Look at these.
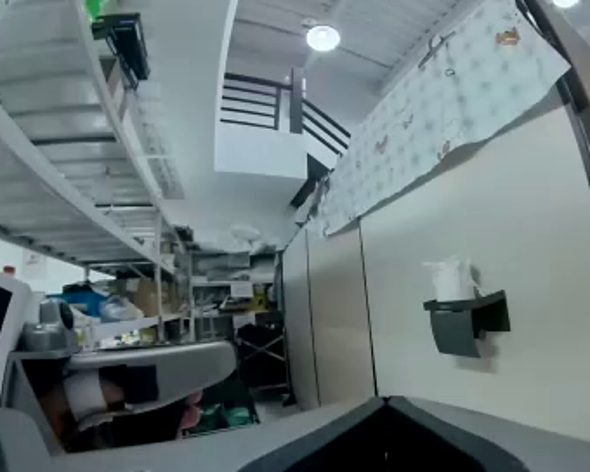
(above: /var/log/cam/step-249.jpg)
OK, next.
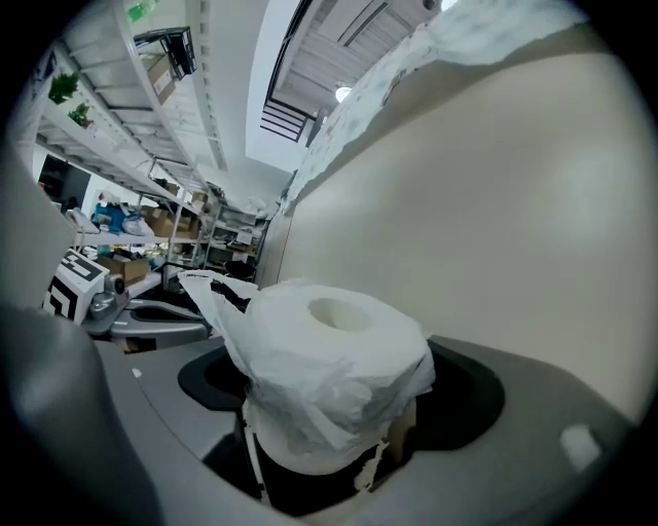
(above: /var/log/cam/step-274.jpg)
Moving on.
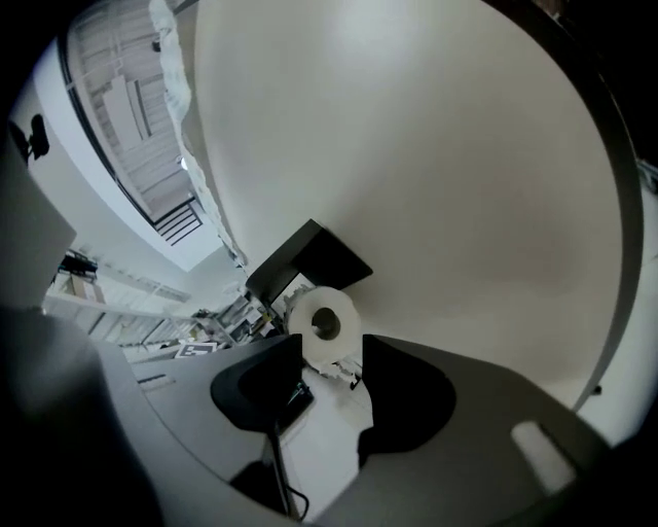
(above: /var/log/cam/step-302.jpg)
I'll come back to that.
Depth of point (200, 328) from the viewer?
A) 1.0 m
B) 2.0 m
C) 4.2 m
B
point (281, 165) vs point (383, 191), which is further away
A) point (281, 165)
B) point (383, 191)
A
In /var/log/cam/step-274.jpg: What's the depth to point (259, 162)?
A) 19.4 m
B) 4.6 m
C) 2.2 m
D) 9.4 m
C
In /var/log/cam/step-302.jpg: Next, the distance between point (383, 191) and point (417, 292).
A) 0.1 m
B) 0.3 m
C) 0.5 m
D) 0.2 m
A
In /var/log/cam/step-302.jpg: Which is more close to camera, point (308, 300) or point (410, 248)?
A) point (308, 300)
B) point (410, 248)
B
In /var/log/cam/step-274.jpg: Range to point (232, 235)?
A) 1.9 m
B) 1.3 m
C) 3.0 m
C
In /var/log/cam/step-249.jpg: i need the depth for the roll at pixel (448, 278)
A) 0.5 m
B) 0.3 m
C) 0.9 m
A
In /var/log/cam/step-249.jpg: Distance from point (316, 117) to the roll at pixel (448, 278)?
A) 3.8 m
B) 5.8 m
A
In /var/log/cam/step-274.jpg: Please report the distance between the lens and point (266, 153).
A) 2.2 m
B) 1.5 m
A
